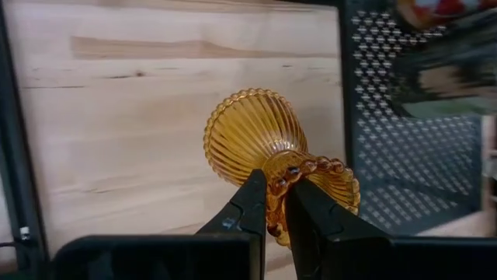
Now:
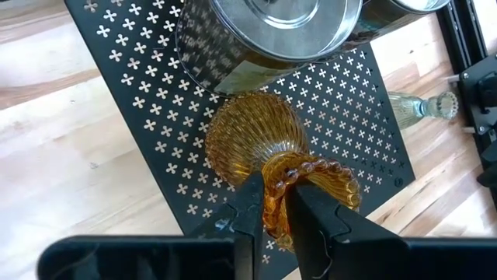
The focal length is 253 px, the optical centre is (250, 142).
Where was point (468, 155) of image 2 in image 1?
[478, 220]
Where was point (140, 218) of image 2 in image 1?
hidden
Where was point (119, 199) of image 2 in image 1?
hidden
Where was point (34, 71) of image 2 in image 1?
[231, 39]
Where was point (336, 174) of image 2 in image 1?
on the gripper
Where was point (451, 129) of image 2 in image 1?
hidden
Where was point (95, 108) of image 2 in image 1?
[257, 81]
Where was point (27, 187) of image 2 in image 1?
[194, 121]
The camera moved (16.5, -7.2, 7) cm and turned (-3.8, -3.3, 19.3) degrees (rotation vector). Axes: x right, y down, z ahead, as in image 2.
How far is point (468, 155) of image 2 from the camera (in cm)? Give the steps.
In image 1: (478, 220)
Lens distortion: small
With the camera's turn undone = (478, 220) rotated by (3.8, 3.3, -19.3) degrees = (515, 121)
Parallax in x = 515 - 468 = 47 px
Pixels from centre = 515 - 250 = 265 px
Depth = (focal length × move right - pixels from centre × move ahead) / parallax = (253 × 16.5 - 265 × 7) / 47 = (4174.5 - 1855) / 47 = 2319.5 / 47 = 49.4 cm
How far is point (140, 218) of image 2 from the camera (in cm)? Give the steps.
In image 1: hidden, so can't triangulate
Depth ≈ 28.8 cm
